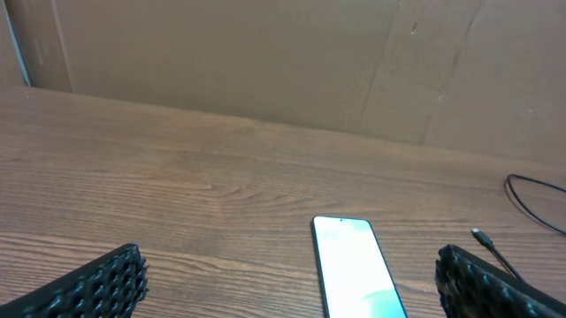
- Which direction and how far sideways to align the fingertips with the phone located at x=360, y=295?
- 7.5 cm right
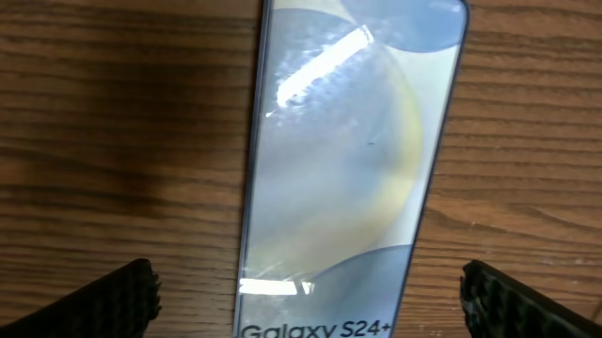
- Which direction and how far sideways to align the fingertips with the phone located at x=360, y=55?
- 2.2 cm right
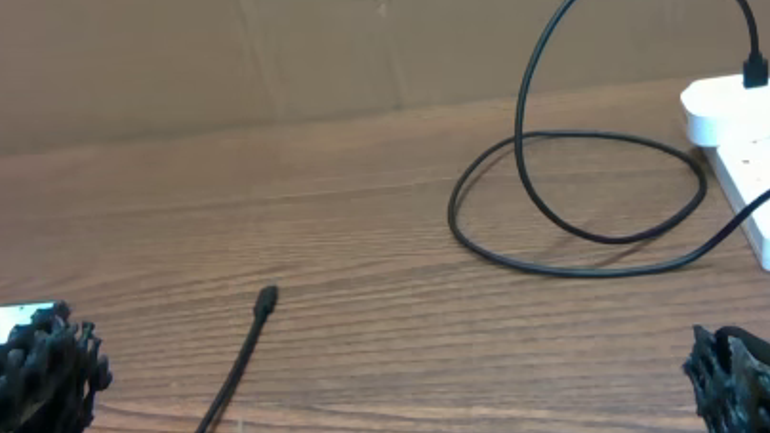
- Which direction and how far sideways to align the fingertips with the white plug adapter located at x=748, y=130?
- 22.5 cm right
